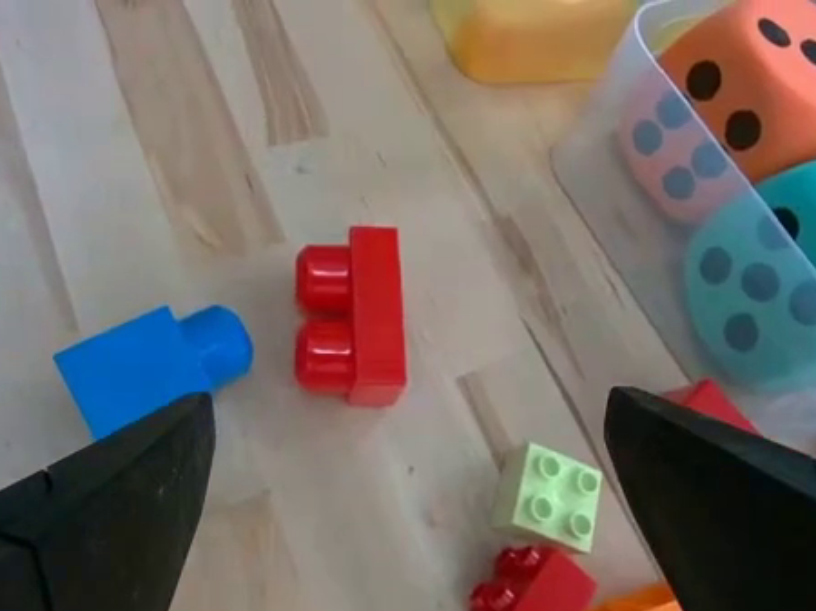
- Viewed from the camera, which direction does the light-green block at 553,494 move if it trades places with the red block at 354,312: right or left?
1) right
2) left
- 2)
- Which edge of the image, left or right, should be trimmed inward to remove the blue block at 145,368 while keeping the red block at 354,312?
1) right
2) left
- 2)
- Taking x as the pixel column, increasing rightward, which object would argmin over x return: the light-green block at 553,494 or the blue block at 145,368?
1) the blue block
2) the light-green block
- 1)
